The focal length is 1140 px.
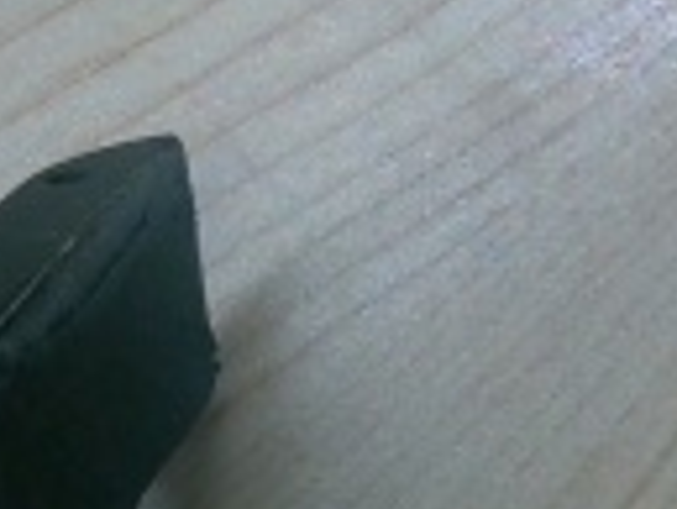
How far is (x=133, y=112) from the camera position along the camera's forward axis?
0.393 feet

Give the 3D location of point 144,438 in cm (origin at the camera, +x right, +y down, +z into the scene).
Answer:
(-1.3, 1.3, 8.5)

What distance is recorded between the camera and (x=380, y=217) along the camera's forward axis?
0.362 feet

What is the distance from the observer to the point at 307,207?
4.42 inches

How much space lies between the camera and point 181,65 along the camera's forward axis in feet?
0.396

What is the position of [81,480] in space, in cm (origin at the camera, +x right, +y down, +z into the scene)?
(-1.6, 1.4, 7.7)

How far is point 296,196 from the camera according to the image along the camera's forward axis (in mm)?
113

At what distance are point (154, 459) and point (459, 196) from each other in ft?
0.128

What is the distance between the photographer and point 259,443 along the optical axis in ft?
0.344

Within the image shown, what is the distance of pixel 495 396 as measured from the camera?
0.102 m

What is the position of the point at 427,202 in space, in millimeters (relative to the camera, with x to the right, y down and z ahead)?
(9, -5, 110)

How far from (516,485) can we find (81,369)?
1.58 inches

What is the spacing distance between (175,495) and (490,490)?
0.028 meters

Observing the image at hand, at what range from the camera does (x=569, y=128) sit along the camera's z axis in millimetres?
110

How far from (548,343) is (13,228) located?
0.046 m

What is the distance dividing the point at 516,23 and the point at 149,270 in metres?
0.049

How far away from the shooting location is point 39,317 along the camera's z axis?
7.3 cm

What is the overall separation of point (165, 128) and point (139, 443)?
4.3 centimetres
